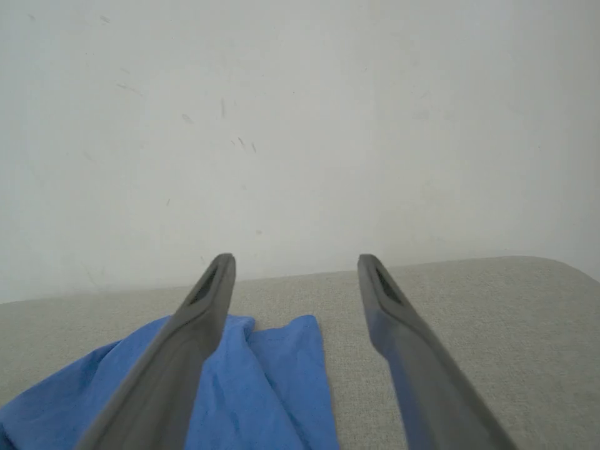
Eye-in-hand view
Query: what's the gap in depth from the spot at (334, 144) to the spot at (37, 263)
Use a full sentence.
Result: Compared with the spot at (334, 144), the spot at (37, 263) is farther from the lens by 0.161 m.
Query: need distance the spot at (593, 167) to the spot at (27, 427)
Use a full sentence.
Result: The vector from the spot at (593, 167) to the spot at (27, 427) has a length of 0.795 m.
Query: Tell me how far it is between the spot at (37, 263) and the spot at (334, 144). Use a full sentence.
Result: Measured in 3D, the distance from the spot at (37, 263) to the spot at (334, 144) is 0.694 m.
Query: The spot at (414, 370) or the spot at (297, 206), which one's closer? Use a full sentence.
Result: Comparing how far the spot at (297, 206) and the spot at (414, 370) are from the camera, the nearer is the spot at (414, 370).
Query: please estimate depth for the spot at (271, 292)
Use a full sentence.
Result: The distance from the camera to the spot at (271, 292) comes out to 0.458 m.
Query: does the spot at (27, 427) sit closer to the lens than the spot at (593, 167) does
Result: yes
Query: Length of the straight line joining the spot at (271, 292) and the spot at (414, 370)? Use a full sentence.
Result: The estimated distance from the spot at (414, 370) to the spot at (271, 292) is 0.400 m.
